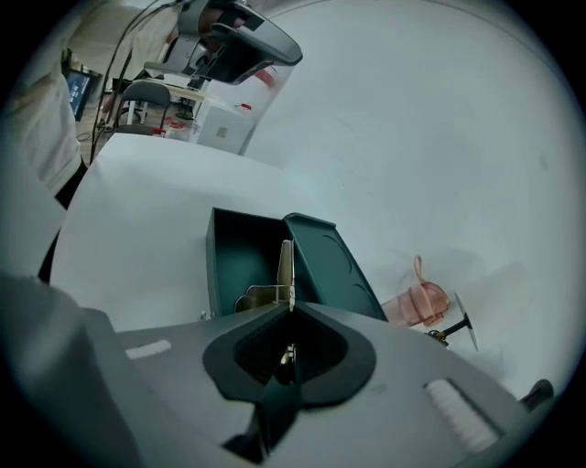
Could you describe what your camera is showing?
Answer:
My gripper is over a white table, facing an open dark green box with its lid leaning beside it. A pink bottle with a loop lies to the right near a pale wall. In the background are a chair, another table, some cables and a dark device at the top of the view.
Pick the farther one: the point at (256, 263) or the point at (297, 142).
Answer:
the point at (297, 142)
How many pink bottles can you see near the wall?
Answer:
There is one pink bottle near the wall.
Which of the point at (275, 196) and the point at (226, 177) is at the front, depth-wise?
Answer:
the point at (226, 177)
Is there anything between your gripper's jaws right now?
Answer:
No object can clearly be seen held between my jaws, which are in front of the dark green box.
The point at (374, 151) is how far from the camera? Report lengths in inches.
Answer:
14.3 in
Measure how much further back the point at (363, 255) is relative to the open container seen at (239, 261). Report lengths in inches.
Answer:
8.6 in
